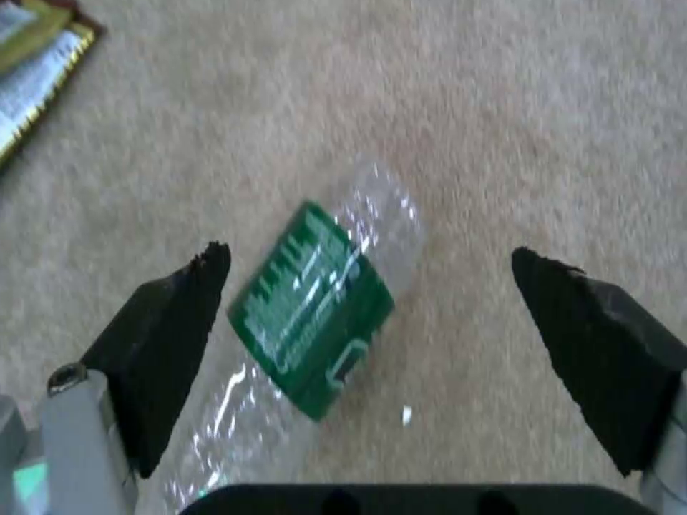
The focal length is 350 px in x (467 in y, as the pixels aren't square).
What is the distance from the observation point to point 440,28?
23.7cm

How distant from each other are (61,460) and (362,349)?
0.368 feet

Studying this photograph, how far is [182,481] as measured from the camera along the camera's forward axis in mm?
177

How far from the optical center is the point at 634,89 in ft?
0.77

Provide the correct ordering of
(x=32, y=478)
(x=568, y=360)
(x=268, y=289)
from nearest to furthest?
1. (x=32, y=478)
2. (x=568, y=360)
3. (x=268, y=289)

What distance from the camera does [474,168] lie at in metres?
0.22

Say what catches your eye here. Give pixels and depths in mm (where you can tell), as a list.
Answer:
- small clear bottle (311,308)
- dark-and-gold wrapper (32,65): 204 mm

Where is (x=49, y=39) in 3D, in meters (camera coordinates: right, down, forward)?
(-0.179, -0.099, 0.210)

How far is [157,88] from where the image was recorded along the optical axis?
8.60 inches

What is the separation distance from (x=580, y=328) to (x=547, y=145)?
16.5 cm

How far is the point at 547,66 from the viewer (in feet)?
0.77

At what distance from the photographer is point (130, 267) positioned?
0.647ft

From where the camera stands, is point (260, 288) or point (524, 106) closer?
point (260, 288)

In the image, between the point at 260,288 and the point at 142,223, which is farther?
the point at 142,223

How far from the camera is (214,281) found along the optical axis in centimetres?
11.0

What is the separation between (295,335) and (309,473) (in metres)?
0.08

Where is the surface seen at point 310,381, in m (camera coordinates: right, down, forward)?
(-0.014, 0.038, 0.141)

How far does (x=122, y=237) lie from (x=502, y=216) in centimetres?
22.6
